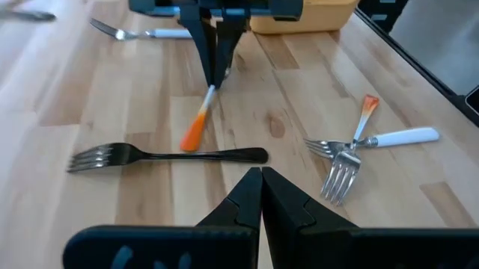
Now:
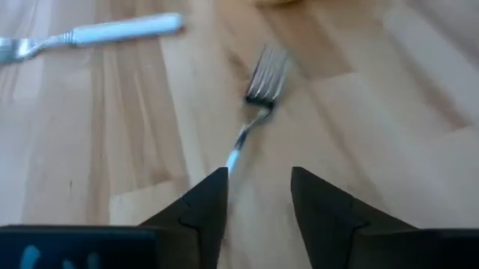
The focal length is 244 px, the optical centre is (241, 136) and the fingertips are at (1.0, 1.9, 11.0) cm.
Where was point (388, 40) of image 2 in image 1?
[321, 59]
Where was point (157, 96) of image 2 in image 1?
[195, 63]
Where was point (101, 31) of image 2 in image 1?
[168, 32]
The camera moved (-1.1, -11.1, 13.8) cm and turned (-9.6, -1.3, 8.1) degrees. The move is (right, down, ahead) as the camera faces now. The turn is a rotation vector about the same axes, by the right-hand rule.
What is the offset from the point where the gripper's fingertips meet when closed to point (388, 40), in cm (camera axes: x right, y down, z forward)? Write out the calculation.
In image 1: (321, 59)
Lens distortion: small
Corrected for the turn = (321, 59) rotated by (9.6, 1.3, -8.1) degrees = (318, -2)
Disparity in x = 318 - 388 = -70 px
Pixels from centre = 318 - 241 = 77 px
Depth = (focal length * move right - pixels from centre * move ahead) / disparity = (244 * (-1.1) - 77 * 13.8) / (-70) = (-268.4 - 1062.6) / (-70) = -1331 / (-70) = 19.0 cm
Right of the camera ~ 11.6 cm
Down from the camera ~ -7.6 cm
Offset = (right, down, depth) - fingertips = (11.6, -7.6, 19.0) - (1.0, 1.9, 11.0) = (10.6, -9.5, 8.0) cm
Between the fingers? no
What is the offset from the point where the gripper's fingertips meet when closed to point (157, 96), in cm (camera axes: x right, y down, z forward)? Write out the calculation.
In image 1: (195, 63)
Lens distortion: small
Corrected for the turn = (195, 63) rotated by (9.6, 1.3, -8.1) degrees = (184, 24)
Disparity in y = 24 - 96 = -72 px
Pixels from centre = 24 - 136 = -112 px
Depth = (focal length * move down - pixels from centre * move ahead) / disparity = (244 * (-11.1) - (-112) * 13.8) / (-72) = (-2708.4 - (-1545.6)) / (-72) = -1162.8 / (-72) = 16.1 cm
Right of the camera = (x - centre x) * depth / focal length = (157 - 241) * 16.1 / 244 = -5.5 cm
Down from the camera = (y - centre y) * depth / focal length = (96 - 136) * 16.1 / 244 = -2.6 cm
Offset = (right, down, depth) - fingertips = (-5.5, -2.6, 16.1) - (1.0, 1.9, 11.0) = (-6.5, -4.5, 5.1) cm
Between the fingers? no
